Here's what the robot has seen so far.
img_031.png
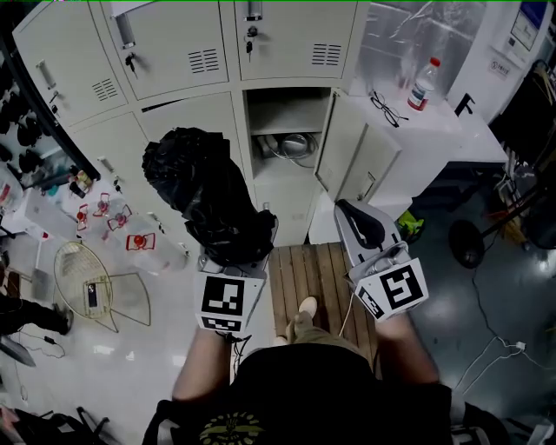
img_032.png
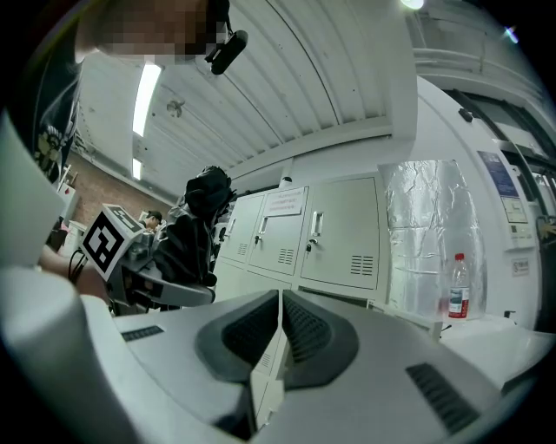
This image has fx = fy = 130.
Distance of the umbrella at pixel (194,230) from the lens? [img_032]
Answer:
Approx. 159 mm
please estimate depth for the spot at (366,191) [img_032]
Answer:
Approx. 438 mm
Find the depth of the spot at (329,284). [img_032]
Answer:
Approx. 396 mm
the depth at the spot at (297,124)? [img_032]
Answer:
Approx. 1261 mm
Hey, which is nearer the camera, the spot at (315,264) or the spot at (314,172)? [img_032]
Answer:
The spot at (315,264)
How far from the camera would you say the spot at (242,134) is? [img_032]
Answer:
Approx. 1513 mm
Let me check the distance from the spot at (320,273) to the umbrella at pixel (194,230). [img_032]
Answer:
Approx. 407 mm
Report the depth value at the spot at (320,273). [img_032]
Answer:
Approx. 428 mm
